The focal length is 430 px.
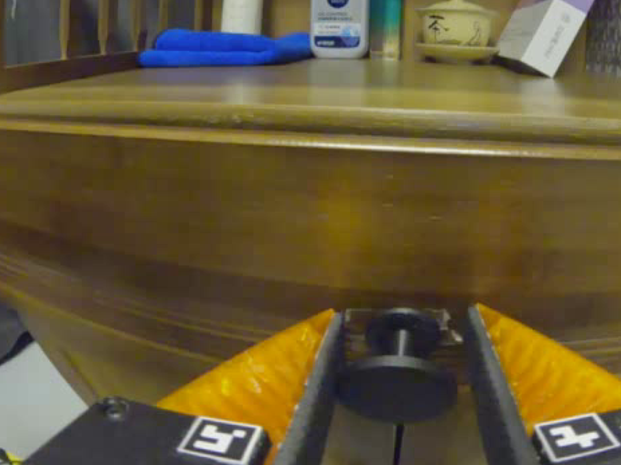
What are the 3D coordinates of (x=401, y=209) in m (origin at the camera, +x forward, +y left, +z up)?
(0.136, -0.029, 0.008)

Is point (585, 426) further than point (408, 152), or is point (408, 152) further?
point (408, 152)

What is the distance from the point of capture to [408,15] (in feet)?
1.32

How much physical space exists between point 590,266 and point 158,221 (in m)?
0.17

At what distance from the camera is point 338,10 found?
38.1 cm

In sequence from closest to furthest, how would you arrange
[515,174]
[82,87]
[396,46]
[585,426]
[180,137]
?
1. [585,426]
2. [515,174]
3. [180,137]
4. [82,87]
5. [396,46]

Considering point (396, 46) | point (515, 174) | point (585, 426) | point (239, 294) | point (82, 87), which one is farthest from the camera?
point (396, 46)

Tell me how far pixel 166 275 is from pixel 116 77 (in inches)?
8.25

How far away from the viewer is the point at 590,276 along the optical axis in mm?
139

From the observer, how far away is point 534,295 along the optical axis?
0.15 m

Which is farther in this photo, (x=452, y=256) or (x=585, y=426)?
(x=452, y=256)

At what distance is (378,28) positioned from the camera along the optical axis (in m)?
0.40

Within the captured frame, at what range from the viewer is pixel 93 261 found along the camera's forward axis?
191mm

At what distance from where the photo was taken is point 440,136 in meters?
0.13

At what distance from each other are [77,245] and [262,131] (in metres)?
0.12

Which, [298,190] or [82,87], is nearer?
[298,190]

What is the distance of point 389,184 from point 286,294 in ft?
0.22

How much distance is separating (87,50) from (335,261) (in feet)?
1.06

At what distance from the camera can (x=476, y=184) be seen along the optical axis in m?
0.13

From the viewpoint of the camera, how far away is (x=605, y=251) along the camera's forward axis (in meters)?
0.13

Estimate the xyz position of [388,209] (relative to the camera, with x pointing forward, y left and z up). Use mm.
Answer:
(137, -25, 8)

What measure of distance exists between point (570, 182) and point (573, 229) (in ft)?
0.07

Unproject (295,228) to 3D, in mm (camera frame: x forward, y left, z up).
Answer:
(150, 5, 1)
